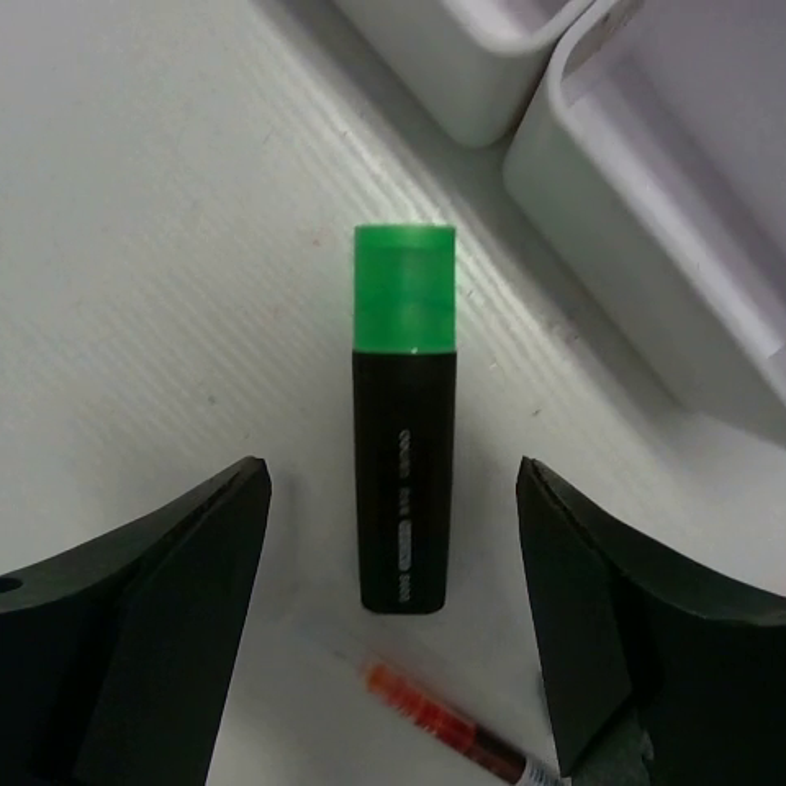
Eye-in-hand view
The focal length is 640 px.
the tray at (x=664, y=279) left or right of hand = right
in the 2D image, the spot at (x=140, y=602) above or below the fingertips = below
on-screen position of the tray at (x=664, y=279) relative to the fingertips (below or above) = above
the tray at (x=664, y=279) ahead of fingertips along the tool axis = 1.2cm
